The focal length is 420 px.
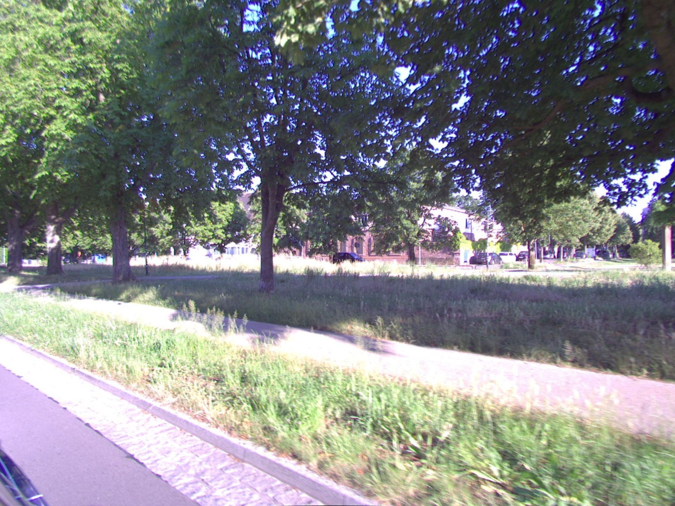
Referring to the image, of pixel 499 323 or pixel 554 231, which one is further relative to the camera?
pixel 554 231

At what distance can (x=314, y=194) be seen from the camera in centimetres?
1301

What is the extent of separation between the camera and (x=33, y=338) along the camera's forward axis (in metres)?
7.54

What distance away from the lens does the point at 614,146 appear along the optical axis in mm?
7839

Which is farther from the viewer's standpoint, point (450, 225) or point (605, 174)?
point (450, 225)

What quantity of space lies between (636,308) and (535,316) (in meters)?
2.08

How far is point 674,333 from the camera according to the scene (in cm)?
577

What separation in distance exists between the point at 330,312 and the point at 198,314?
3.53m

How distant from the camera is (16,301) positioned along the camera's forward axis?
1270 cm

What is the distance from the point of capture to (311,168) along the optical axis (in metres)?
9.07

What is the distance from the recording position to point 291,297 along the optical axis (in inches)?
435

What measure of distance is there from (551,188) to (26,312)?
13298 mm

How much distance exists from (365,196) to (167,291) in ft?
25.3

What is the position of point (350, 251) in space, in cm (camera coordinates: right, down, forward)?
(188, -24, 5913)

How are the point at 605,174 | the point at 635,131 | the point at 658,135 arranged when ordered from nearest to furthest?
the point at 635,131 < the point at 658,135 < the point at 605,174

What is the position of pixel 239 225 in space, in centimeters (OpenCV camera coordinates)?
(-1302, -358, 5567)

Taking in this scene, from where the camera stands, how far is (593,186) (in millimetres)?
10553

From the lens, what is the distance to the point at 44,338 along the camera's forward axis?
741 centimetres

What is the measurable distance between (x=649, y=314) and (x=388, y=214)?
25.1 feet

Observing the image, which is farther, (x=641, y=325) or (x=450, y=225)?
(x=450, y=225)

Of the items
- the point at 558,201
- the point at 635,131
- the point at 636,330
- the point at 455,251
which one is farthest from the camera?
the point at 455,251

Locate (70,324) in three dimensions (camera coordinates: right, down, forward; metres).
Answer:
(-5.14, 1.33, 8.04)

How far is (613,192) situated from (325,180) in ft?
24.1
